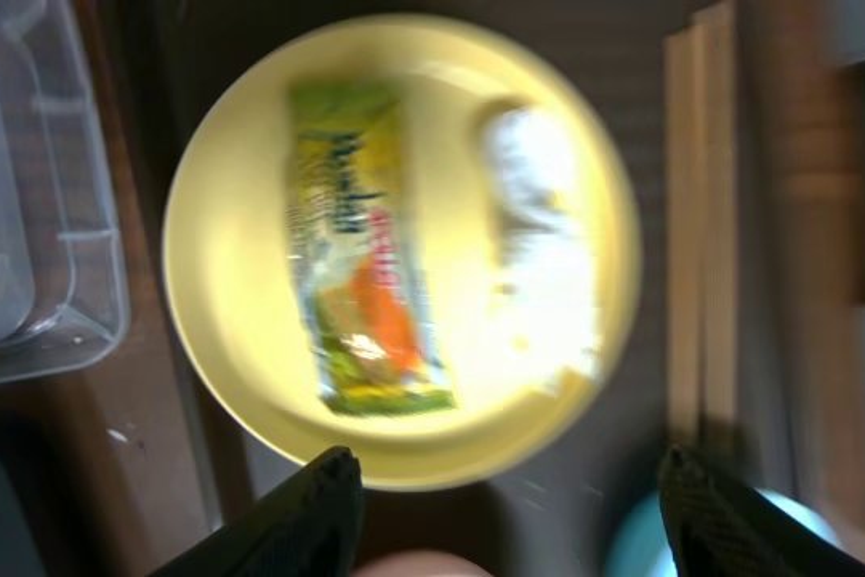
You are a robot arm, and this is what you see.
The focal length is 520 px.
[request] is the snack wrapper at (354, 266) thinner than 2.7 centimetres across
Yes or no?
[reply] No.
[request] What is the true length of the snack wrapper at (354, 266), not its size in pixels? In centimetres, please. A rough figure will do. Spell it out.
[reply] Thirteen centimetres.
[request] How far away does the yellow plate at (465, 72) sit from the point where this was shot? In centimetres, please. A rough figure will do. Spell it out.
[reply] Twenty-two centimetres.
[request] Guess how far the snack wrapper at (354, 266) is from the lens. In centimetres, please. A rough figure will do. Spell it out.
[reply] Twenty centimetres.
